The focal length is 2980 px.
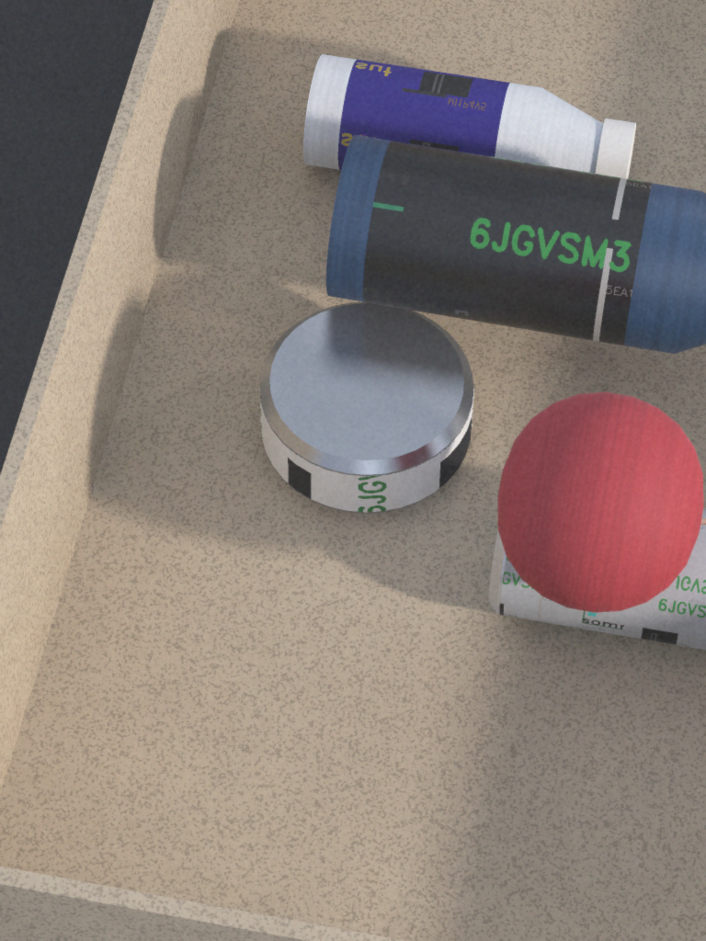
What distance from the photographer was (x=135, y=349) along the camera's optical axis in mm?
1231

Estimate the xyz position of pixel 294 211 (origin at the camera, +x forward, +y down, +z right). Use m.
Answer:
(1.274, -0.110, -0.025)

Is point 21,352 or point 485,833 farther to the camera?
point 21,352

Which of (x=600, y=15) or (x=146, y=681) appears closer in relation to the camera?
(x=146, y=681)

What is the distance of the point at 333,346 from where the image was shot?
1189 mm

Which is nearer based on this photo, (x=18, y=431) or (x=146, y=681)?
(x=18, y=431)

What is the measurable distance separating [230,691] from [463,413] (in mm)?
144

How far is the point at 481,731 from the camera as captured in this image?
1.130 metres

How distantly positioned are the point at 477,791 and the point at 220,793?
96 millimetres

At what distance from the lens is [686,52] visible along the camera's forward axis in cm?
132.6

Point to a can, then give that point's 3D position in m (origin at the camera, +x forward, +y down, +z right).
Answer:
[366,407], at (1.172, -0.025, 0.005)

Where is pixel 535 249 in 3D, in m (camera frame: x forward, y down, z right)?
(1.157, -0.086, 0.071)

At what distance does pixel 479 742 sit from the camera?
3.698 ft

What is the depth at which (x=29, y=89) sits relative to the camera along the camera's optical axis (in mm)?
1316

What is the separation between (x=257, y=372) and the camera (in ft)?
4.019

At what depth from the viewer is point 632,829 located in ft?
3.630

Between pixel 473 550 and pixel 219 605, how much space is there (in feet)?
0.338

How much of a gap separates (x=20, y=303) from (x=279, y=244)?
0.368ft
